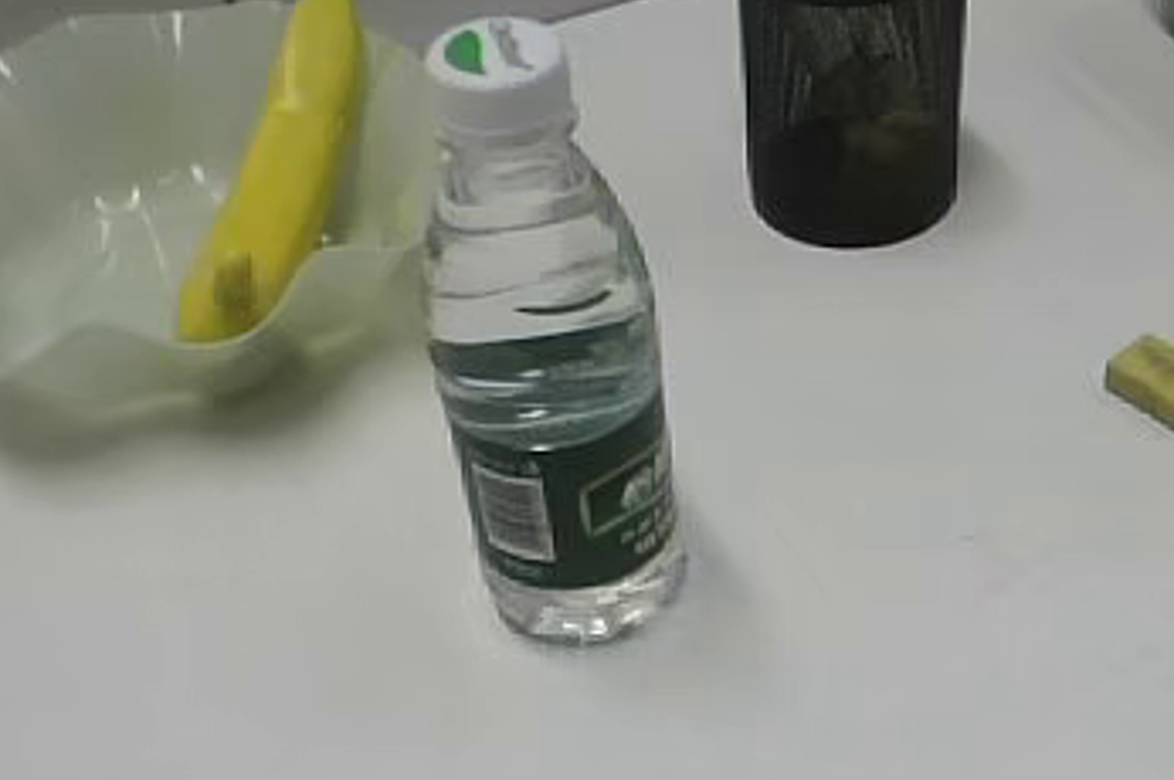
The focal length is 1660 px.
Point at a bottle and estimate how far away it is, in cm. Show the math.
Pixel: (534, 266)
Edge pixels: (430, 343), (653, 317)
Apparent size = sqrt((653 - 430)^2 + (343 - 317)^2) = 225 px
Physical size: about 5.5 cm
Distance from the camera = focal length * physical size / apparent size = 1660 * 5.5 / 225 = 40.6 cm
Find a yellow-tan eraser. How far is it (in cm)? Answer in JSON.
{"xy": [1158, 378], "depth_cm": 52.5}
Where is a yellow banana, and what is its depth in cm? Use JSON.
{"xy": [262, 235], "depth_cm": 54.8}
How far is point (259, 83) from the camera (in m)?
0.627
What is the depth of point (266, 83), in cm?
62.7
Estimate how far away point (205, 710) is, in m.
0.464
